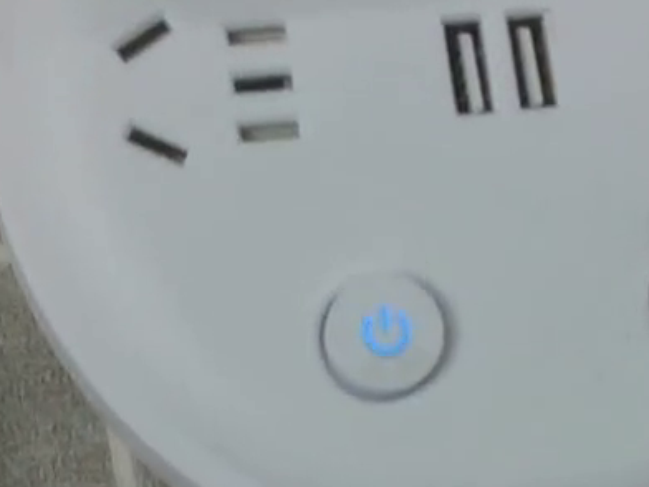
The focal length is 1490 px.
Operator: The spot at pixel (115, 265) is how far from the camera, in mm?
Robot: 187 mm
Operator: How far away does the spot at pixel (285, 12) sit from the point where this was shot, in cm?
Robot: 19.7 cm
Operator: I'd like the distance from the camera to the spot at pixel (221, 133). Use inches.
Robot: 7.6 in
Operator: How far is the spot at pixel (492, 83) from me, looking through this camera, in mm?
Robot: 199 mm
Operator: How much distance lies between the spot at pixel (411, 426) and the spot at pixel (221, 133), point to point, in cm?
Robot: 4.4 cm
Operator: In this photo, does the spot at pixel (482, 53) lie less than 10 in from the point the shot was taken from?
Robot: yes
